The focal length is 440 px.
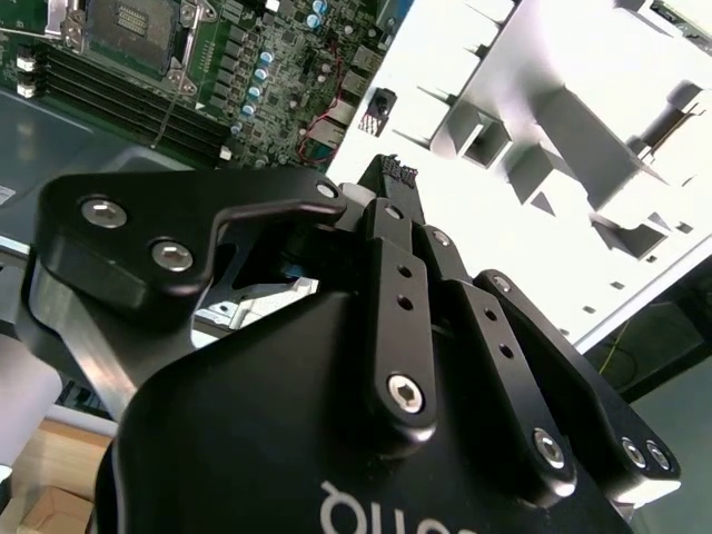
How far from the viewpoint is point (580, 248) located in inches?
16.63

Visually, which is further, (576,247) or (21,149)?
(576,247)

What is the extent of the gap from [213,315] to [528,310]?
0.194m

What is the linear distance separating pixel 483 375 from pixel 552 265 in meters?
0.390

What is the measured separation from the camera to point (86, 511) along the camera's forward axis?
1.067m

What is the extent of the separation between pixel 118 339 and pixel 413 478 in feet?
0.167

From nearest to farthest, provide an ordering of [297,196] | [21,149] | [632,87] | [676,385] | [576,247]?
1. [297,196]
2. [21,149]
3. [632,87]
4. [576,247]
5. [676,385]

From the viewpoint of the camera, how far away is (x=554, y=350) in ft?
0.362

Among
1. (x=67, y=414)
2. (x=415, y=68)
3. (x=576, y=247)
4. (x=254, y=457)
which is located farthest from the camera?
(x=67, y=414)

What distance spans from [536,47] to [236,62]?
21.3 cm

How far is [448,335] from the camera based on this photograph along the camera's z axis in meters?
0.103

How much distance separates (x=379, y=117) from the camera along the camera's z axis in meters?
0.182

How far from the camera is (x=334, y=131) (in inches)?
12.24

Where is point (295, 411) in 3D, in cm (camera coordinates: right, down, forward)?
(-0.9, 2.2, 6.6)

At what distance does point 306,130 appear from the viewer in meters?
0.316

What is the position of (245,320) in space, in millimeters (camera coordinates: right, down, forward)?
(-64, 33, 263)

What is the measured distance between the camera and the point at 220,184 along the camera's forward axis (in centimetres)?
9.6

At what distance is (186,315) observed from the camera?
0.245 feet

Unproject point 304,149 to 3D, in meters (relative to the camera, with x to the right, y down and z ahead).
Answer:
(-0.039, -0.092, 0.352)

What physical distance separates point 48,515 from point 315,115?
1244mm

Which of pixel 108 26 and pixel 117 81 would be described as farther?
pixel 117 81

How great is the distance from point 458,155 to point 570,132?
75mm

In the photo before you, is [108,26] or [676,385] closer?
[108,26]
